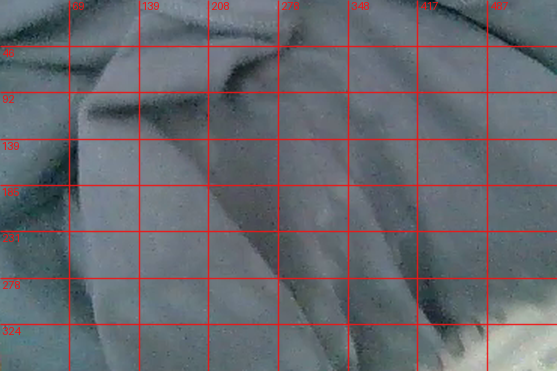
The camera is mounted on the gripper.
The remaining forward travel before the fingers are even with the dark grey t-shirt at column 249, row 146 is 99 mm.
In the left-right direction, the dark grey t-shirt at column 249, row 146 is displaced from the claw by 12 mm to the left.
